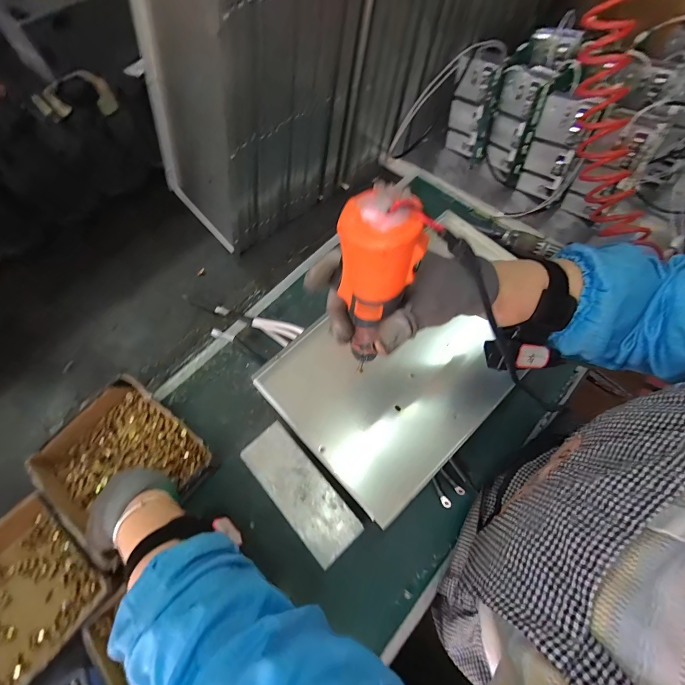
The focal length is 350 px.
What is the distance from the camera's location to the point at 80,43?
805 millimetres

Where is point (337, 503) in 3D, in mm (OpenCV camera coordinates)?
(-5, 182, 397)

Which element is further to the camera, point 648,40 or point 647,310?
point 648,40

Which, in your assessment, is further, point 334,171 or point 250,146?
point 334,171

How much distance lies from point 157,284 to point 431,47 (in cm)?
68.1

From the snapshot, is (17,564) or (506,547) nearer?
(506,547)

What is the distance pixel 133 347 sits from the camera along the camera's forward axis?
60.8 centimetres

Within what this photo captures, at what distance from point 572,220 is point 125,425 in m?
0.930

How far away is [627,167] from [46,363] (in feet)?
3.656

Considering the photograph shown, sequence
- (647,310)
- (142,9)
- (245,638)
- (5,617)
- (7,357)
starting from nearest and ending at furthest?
(245,638) → (647,310) → (5,617) → (142,9) → (7,357)

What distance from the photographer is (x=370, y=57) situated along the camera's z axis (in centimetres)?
57.3

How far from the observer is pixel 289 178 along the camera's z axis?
66.1cm

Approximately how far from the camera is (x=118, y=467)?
1.675ft

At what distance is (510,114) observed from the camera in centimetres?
69.8

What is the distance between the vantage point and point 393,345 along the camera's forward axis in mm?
254

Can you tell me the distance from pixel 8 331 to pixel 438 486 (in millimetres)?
825

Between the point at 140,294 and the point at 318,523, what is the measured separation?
20.96 inches

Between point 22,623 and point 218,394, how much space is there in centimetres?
36.0

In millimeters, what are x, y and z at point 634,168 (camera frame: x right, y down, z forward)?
(513, -306, 616)

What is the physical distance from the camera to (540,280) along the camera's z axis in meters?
0.314

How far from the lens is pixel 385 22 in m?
0.540

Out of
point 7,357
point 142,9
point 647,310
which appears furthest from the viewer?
point 7,357

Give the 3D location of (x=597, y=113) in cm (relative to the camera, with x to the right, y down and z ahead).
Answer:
(43.7, -39.3, 60.1)
